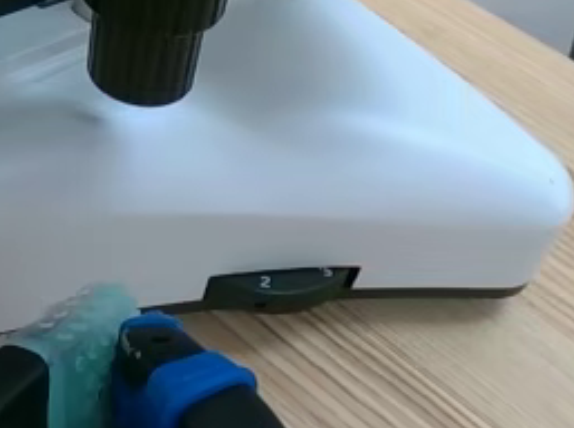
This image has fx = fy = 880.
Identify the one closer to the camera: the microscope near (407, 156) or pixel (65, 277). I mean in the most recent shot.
Pixel (65, 277).
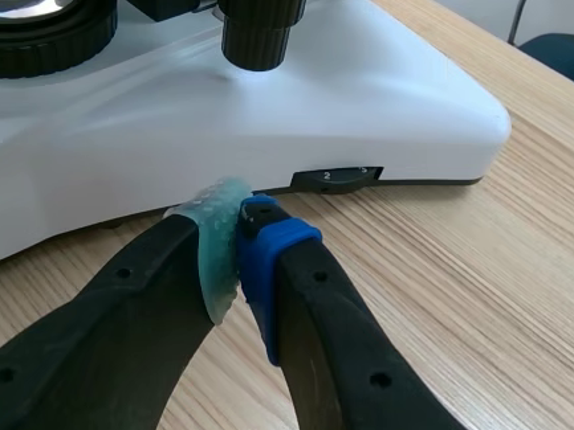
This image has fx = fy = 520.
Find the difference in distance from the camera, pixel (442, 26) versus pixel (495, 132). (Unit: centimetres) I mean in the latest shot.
About 13.3cm.
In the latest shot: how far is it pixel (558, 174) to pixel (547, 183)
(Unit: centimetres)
About 1.3cm.
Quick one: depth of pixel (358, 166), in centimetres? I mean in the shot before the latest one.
About 22.8cm.
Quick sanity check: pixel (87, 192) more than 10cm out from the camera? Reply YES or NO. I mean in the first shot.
YES.
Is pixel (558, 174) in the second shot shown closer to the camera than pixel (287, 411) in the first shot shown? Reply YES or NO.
NO.
